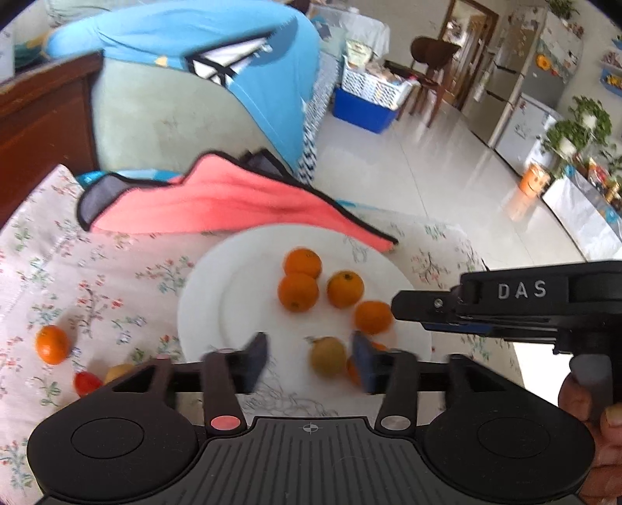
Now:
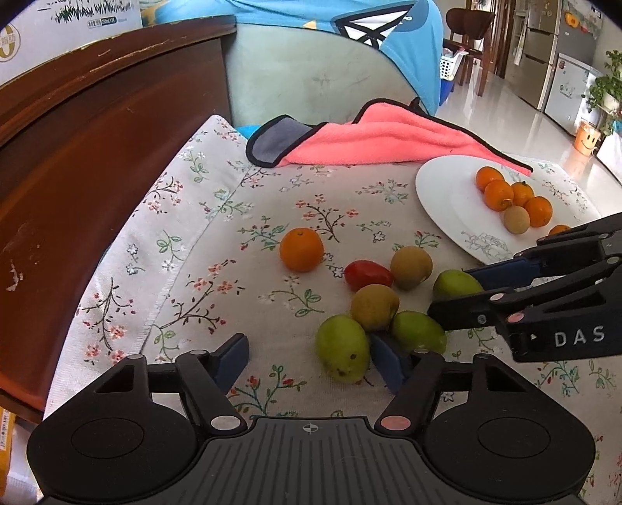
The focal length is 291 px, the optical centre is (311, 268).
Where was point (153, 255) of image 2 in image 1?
out of view
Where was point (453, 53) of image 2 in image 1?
[402, 81]
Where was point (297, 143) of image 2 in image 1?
[101, 212]
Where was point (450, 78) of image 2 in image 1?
[393, 107]
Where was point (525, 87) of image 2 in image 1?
[479, 123]
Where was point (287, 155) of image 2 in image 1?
[97, 221]
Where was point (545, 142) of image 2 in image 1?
[490, 180]
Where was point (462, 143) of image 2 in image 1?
[301, 206]
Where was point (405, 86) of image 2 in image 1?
[255, 132]
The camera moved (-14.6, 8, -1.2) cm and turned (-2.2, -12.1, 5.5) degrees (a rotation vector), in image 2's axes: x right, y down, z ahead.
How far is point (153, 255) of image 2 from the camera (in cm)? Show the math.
Match in image 1: out of view, so can't triangulate
Depth by eye: about 19.8 cm
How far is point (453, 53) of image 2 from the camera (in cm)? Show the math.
Match in image 1: (402, 81)
Lens distortion: too large to triangulate
Depth by eye: about 119.0 cm
